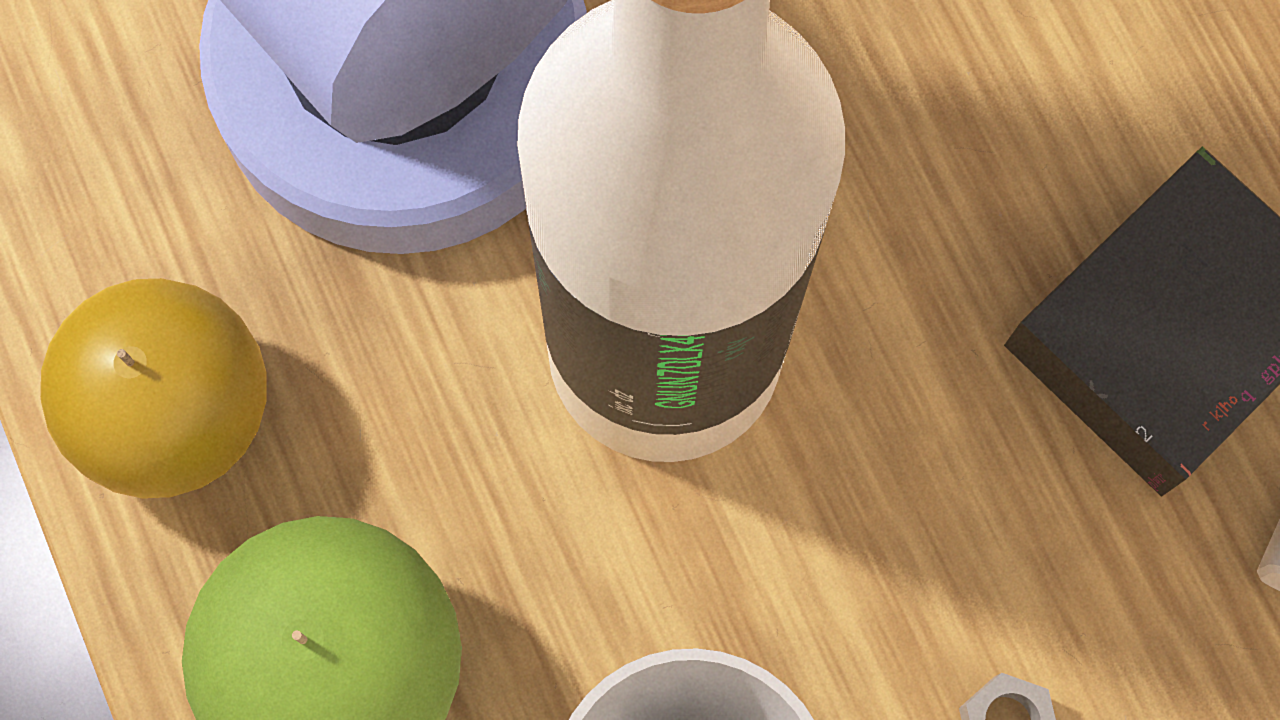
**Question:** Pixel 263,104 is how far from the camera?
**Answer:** Approximately 0.611 metres.

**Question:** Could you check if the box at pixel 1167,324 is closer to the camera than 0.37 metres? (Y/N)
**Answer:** N.

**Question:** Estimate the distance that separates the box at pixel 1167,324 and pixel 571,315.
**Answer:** Roughly 0.210 metres.

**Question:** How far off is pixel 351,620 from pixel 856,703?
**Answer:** Around 0.165 metres, point to point.

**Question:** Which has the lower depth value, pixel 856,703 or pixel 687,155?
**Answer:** Looks like pixel 687,155.

